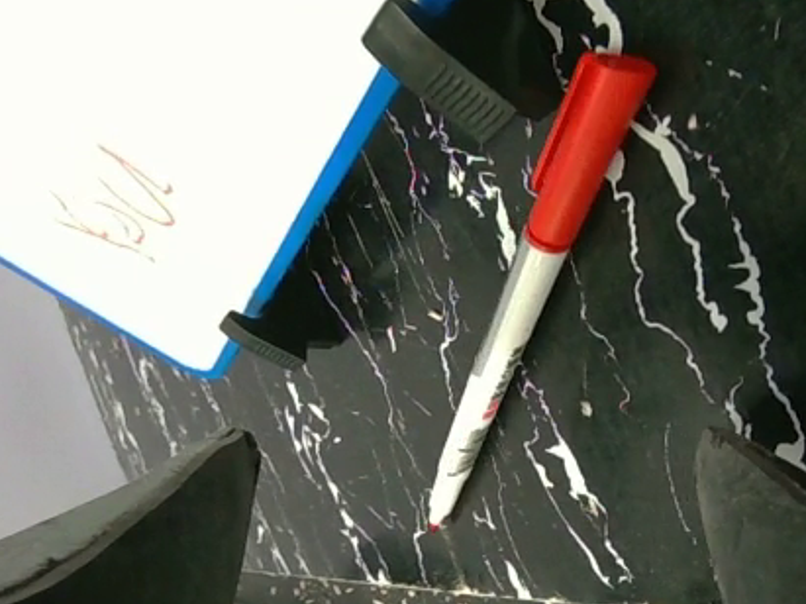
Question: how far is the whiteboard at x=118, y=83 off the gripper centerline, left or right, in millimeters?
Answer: 96 millimeters left.

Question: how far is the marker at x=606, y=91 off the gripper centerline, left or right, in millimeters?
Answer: 23 millimeters right.

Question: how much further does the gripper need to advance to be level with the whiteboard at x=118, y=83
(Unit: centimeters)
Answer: 10.3 centimeters.

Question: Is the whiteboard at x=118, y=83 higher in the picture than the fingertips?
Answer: Yes.

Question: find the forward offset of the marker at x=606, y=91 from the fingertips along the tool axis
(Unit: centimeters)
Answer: 4.5 centimeters.

